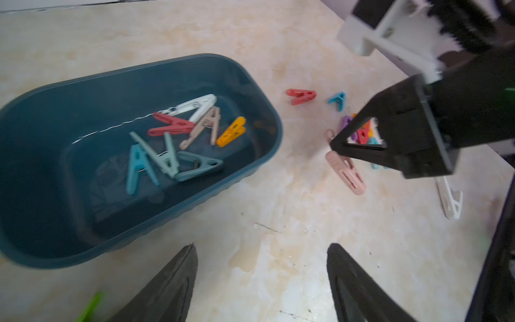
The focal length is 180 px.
> Which horizontal and vertical shift centers the end effector on the red clothespin at (304, 95)? Use a full sentence.
To face the red clothespin at (304, 95) head-on, the hand should translate 0.085 meters right and 0.031 meters up.
> Horizontal alignment with the blue clothespin at (138, 161) requires moving which way, left or right? Use a full sentence.
For alignment with the blue clothespin at (138, 161), the direction of travel is left.
> Distance from the end of the fingers to the dark teal storage box at (70, 215), please. Reply in plain English.
Straight-line range from the fingertips to the dark teal storage box at (70, 215): 0.204 meters.
> Does the end effector have to travel left to line up with the white bracket at (453, 206)? Write 1 for yes and 0 for no.
0
> how far away is the blue clothespin at (138, 161) from the camera in this shot
Use a full sentence.
The distance from the camera to the blue clothespin at (138, 161) is 0.210 meters.
> How far must you still advance to be level with the white bracket at (453, 206)? Use a full sentence.
Ignoring sideways offset, the white bracket at (453, 206) is ahead of the fingertips along the gripper's pointing direction by 0.158 meters.
